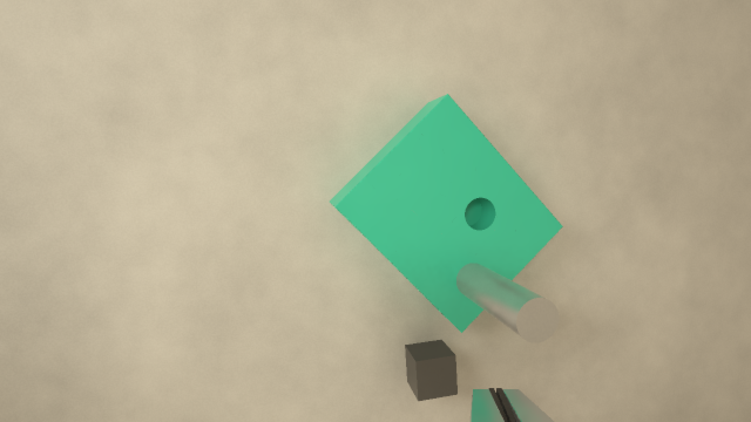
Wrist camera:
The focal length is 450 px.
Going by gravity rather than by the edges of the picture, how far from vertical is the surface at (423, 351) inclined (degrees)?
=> 0 deg.
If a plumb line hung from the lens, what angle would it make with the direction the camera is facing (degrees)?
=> 13 deg.
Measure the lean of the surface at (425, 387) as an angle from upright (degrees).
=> 90 deg.
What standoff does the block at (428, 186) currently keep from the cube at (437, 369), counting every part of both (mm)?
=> 16 mm.
